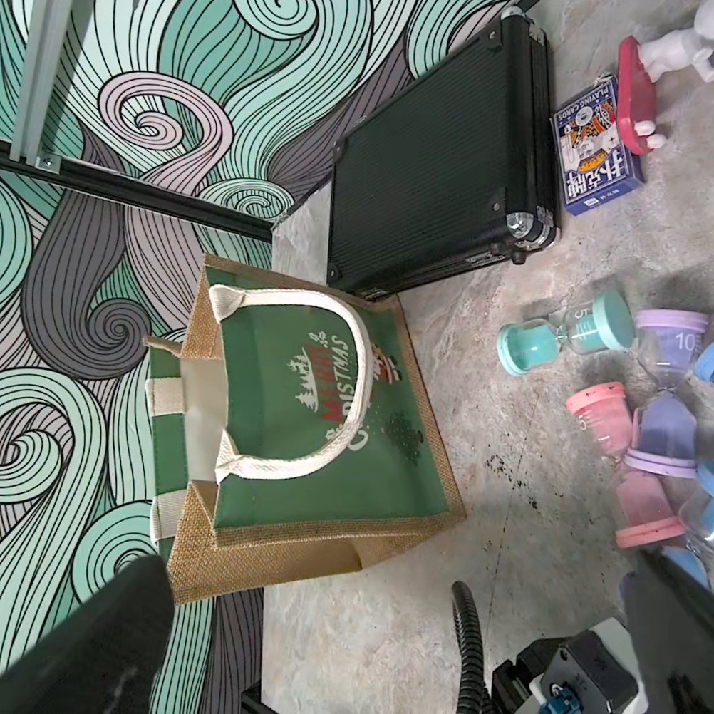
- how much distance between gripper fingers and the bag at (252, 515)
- 292 mm
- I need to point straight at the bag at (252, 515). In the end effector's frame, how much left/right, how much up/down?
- 100 mm to the left, 198 mm down
